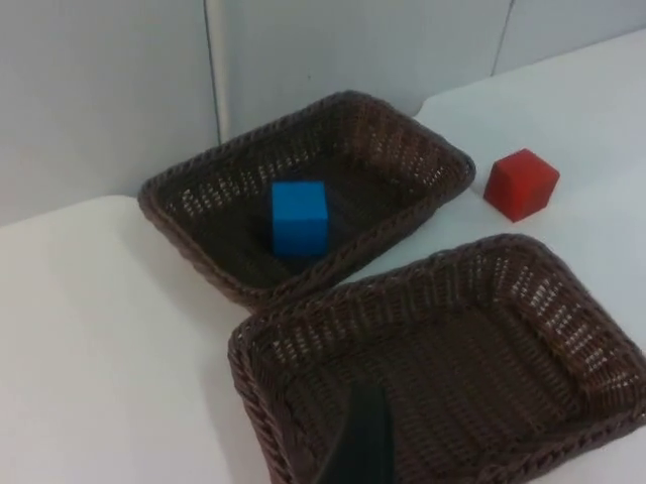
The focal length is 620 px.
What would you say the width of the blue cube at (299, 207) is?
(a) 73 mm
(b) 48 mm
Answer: b
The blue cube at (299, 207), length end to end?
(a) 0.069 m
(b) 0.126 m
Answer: a
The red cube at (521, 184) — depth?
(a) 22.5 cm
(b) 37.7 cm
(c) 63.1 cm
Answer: c
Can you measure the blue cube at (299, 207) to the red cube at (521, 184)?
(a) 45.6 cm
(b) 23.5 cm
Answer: b
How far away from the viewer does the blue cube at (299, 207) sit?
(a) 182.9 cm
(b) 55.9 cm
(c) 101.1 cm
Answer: b
